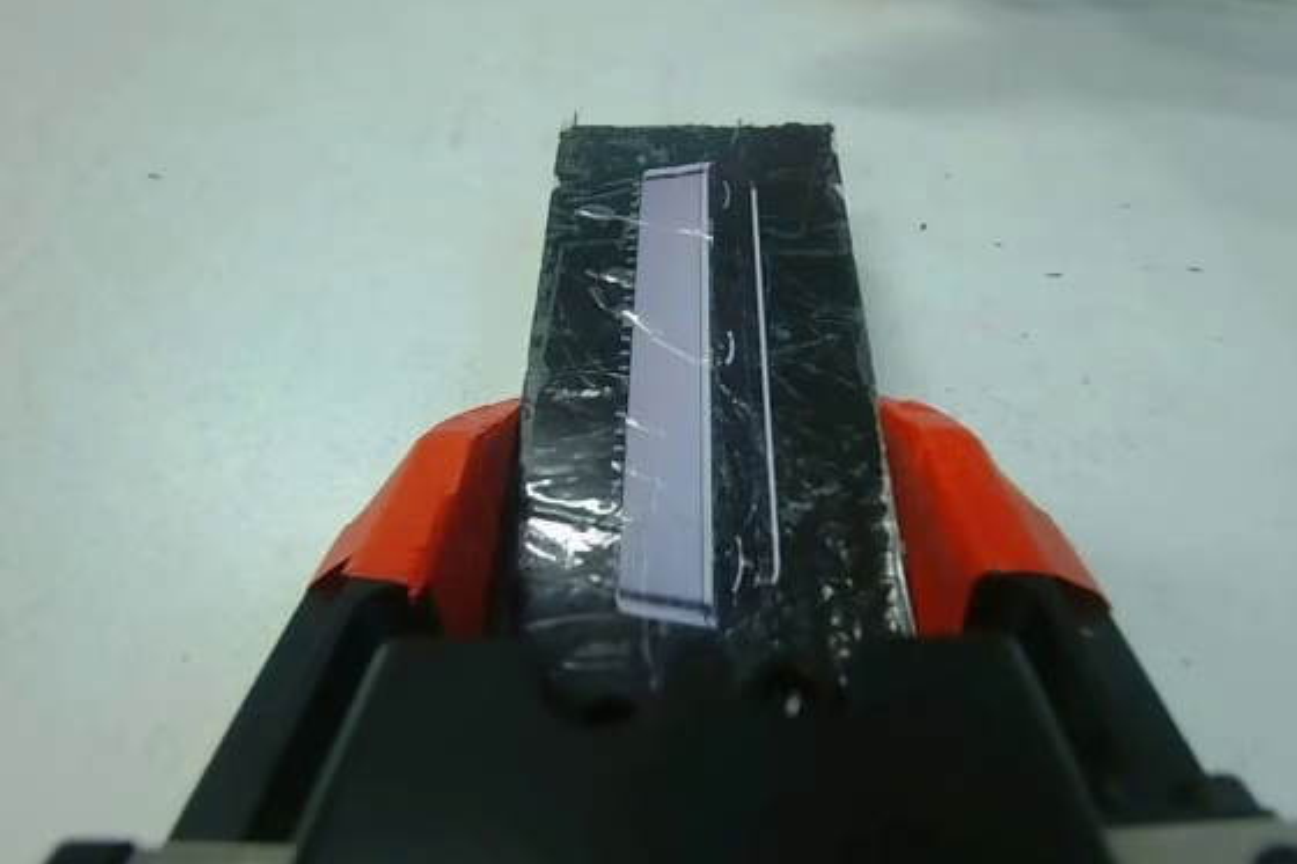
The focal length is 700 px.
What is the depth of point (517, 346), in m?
0.154
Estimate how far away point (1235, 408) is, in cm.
15.2
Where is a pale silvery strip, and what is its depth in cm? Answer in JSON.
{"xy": [675, 392], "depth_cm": 11.7}
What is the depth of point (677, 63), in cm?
20.5
